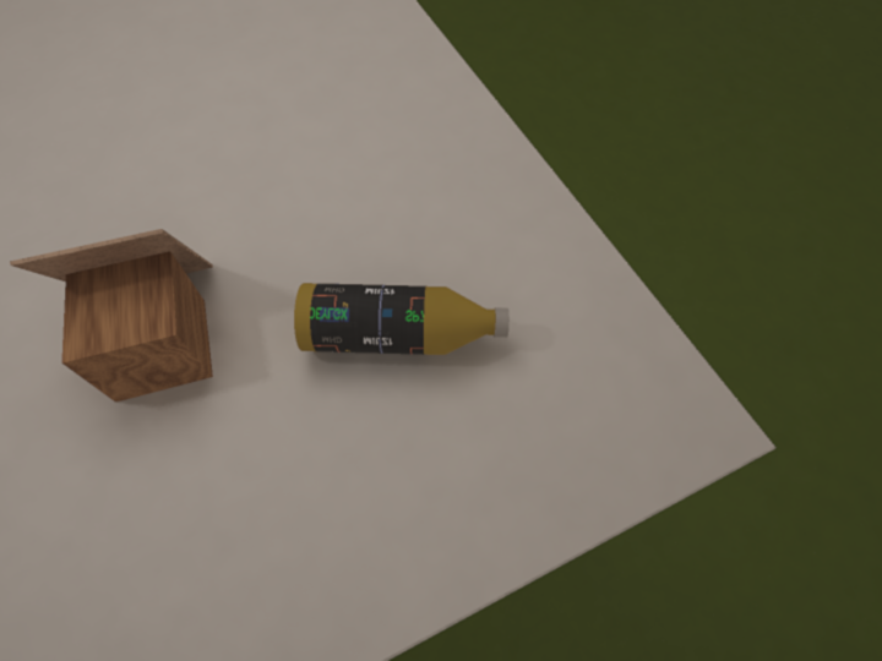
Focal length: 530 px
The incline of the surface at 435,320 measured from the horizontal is 30 deg.
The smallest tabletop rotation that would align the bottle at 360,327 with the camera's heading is 90 deg.
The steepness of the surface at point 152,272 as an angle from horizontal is 0 deg.
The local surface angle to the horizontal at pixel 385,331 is 50 deg.
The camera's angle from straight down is 30 deg.
